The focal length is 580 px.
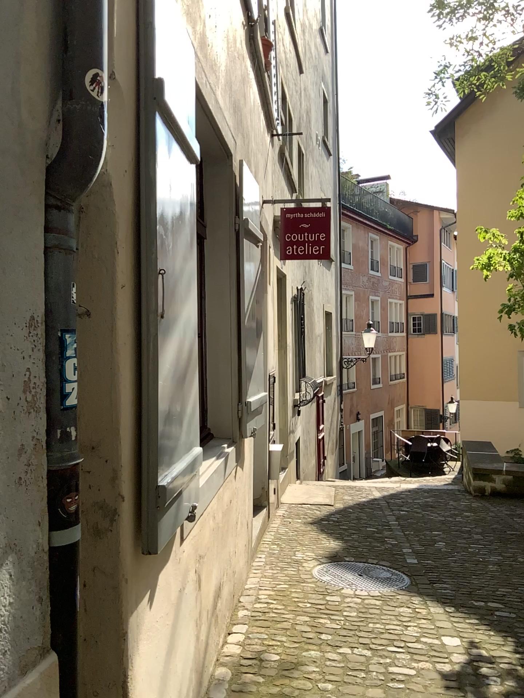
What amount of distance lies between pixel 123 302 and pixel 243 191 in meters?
2.24

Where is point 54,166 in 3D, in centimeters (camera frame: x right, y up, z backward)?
(-48, 42, -134)

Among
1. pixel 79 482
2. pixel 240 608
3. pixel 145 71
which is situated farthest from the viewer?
pixel 240 608

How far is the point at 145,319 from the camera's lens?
1677 mm

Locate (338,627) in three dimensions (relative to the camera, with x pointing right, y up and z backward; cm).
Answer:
(43, -159, -330)

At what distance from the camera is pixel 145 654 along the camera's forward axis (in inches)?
69.3

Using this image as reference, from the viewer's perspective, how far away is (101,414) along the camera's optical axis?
5.30 ft

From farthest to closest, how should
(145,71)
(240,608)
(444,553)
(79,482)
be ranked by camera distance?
(444,553)
(240,608)
(145,71)
(79,482)

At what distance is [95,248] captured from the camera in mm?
1588

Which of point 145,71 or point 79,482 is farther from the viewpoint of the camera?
point 145,71

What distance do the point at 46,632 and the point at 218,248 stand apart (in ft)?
8.38

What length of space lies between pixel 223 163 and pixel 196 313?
1300mm

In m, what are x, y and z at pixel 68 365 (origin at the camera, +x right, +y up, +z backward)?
(-0.46, -0.04, -1.36)

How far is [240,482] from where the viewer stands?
12.2 ft

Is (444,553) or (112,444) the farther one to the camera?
(444,553)

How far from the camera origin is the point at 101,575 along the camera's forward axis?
1627 mm

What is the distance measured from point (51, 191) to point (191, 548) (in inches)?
60.3

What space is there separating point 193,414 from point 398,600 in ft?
7.51

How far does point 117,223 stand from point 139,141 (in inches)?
10.0

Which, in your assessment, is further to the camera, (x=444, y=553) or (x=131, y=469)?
(x=444, y=553)

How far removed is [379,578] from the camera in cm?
409

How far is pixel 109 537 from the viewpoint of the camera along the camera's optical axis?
5.34 feet

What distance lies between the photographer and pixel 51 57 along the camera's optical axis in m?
1.33
